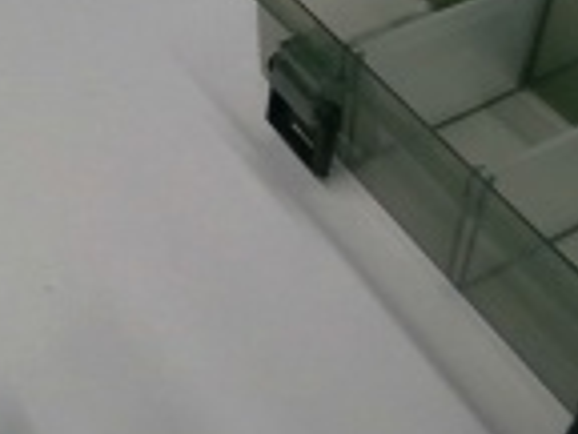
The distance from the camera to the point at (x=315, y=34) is 22.3 cm.
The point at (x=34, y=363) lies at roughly 20.6 cm from the camera.
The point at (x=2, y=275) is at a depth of 22.3 cm.
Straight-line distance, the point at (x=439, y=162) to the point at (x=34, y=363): 10.6 cm.
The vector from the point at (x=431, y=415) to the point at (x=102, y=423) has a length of 7.4 cm.
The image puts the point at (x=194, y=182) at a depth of 24.3 cm.
